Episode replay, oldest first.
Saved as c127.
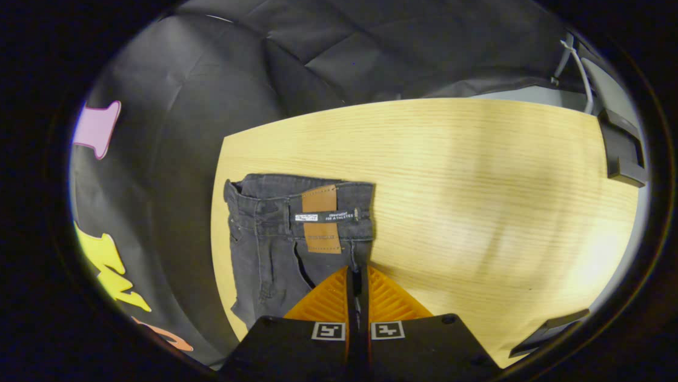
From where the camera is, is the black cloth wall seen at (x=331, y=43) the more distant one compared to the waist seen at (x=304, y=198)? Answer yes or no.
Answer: Yes
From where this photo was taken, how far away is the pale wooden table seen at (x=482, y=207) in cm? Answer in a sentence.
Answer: It's roughly 9.8 centimetres from the lens.
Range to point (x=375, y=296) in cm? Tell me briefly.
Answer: 9.5 centimetres from the camera.
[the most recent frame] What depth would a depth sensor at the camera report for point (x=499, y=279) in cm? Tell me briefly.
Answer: Close to 8.0 centimetres.
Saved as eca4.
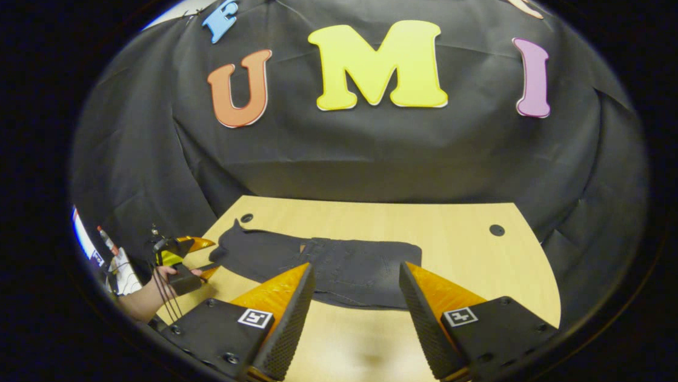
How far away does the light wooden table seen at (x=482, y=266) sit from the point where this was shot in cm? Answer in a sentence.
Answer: It's roughly 34.8 centimetres from the lens.
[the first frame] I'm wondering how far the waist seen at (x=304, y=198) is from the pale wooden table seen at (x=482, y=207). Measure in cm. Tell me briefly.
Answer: Estimated: 15.3 centimetres.
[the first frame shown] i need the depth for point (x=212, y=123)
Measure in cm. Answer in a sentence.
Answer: I'd say 45.0 centimetres.
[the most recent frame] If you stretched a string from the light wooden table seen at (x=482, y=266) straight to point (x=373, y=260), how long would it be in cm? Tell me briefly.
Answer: Approximately 28.8 centimetres.
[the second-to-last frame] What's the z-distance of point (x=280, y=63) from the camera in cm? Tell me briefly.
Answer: 50.5 centimetres, roughly.
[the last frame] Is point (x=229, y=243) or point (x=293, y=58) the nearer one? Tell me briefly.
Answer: Point (x=293, y=58), I think.
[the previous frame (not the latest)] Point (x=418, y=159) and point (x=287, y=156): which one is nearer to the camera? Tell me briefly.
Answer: Looks like point (x=418, y=159).
